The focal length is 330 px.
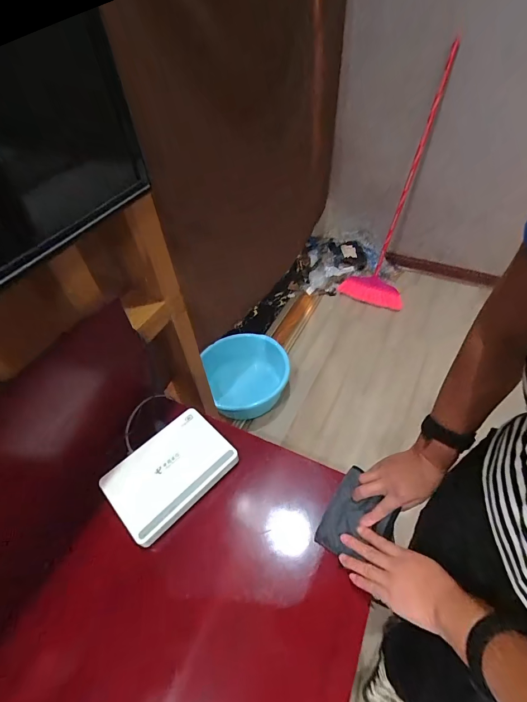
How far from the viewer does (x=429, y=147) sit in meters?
1.349

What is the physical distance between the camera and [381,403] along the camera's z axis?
136.5 cm

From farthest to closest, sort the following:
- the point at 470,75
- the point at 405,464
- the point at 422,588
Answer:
the point at 470,75 → the point at 405,464 → the point at 422,588

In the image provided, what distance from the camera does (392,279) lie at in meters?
1.830

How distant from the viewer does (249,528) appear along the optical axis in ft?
1.802

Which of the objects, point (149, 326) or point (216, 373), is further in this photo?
point (216, 373)

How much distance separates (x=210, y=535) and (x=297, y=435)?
2.610ft

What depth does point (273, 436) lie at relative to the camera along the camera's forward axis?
1.297 meters

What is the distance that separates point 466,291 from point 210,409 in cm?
143.2

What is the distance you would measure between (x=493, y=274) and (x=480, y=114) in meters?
0.735

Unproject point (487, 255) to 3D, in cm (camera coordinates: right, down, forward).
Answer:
(115.9, -49.5, 170.6)

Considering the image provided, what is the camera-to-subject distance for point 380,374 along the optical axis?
56.69 inches

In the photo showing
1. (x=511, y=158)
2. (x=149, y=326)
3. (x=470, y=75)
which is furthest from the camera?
(x=511, y=158)

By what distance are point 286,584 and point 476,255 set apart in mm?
1830

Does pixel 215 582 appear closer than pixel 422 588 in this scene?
No

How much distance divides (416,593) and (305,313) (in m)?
1.406

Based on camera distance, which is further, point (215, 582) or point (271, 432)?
point (271, 432)

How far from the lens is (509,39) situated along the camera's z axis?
3.906 feet

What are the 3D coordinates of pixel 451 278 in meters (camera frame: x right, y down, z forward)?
(1.001, -0.385, 1.758)

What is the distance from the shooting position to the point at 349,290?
1.648 m

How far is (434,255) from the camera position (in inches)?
68.56

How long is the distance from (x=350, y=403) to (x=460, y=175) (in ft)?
3.684

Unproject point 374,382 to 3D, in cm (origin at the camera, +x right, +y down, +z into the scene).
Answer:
(47.7, 13.6, 142.0)
